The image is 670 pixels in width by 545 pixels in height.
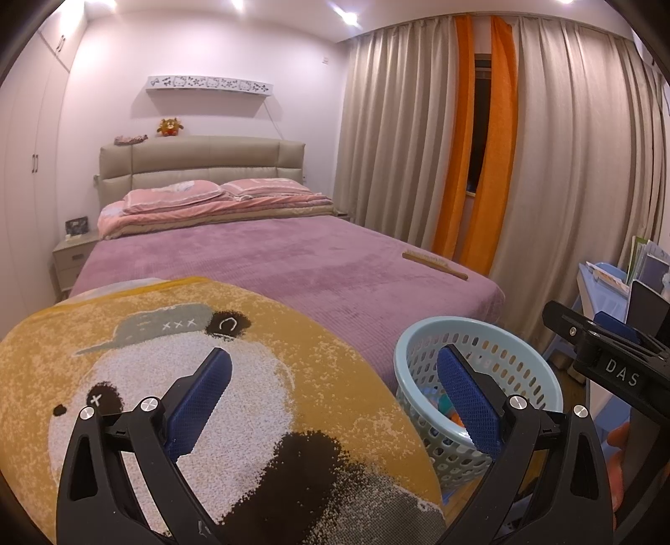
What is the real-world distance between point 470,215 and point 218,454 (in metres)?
2.057

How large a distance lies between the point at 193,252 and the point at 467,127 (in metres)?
1.982

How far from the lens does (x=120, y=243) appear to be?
1.016 m

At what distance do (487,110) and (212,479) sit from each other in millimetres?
2287

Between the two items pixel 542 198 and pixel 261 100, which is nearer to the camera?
pixel 542 198

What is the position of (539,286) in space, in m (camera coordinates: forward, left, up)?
(1.375, -1.407, -0.061)

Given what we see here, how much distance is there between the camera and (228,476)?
0.131m

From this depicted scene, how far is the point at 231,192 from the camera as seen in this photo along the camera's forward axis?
1.618 meters

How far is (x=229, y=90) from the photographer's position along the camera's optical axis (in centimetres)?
172.1

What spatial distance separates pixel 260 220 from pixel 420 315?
128.1cm

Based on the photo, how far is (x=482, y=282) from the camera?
110.9cm

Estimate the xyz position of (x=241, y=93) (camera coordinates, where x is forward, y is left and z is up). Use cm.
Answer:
(185.3, 88.4, 173.4)

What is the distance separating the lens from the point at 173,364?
216mm

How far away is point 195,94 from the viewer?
1591 millimetres

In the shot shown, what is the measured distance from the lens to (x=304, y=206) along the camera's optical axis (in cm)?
191.8

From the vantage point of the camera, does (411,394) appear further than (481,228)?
No

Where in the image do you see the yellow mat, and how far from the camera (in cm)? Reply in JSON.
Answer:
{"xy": [292, 335], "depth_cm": 28.8}

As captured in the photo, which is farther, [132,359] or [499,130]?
[499,130]
